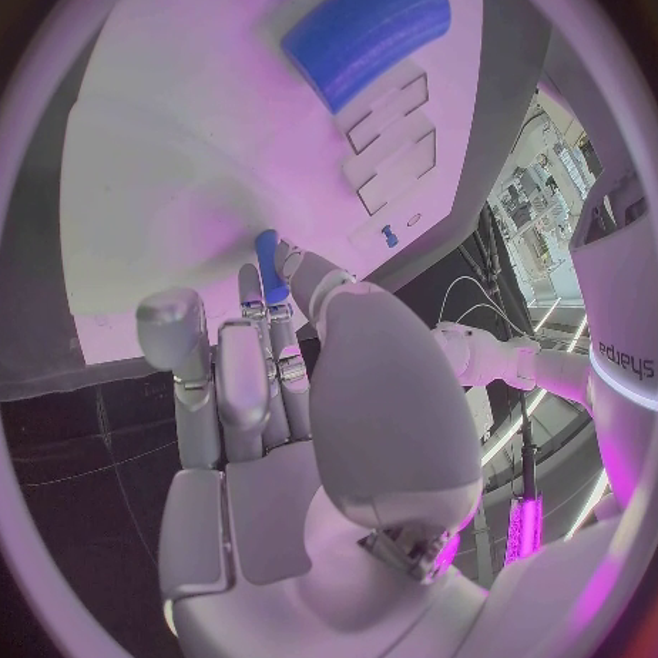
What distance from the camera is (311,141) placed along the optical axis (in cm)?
8.9

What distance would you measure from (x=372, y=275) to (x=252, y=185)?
0.301 metres

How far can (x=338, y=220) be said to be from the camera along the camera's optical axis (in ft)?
0.549

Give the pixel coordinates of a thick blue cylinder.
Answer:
[368, 43]

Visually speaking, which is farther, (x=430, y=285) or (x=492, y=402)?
(x=492, y=402)

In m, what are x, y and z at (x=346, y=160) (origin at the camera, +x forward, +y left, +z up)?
(0.113, -0.013, 0.094)

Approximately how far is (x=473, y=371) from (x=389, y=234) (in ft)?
0.896

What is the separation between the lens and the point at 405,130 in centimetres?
9.2

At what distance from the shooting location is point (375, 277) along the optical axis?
1.262 ft

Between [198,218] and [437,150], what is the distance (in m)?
0.200

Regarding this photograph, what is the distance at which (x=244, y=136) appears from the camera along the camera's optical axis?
6.9 centimetres

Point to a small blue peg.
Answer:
(269, 265)

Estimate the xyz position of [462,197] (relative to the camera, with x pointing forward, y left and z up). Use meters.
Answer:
(0.244, -0.223, 0.174)

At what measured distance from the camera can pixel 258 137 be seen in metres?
0.073

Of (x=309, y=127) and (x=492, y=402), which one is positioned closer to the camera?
(x=309, y=127)

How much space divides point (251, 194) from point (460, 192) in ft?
0.992

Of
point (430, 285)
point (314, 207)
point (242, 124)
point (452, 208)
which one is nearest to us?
point (242, 124)

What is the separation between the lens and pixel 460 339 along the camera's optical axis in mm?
296

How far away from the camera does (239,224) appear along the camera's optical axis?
4.45 inches
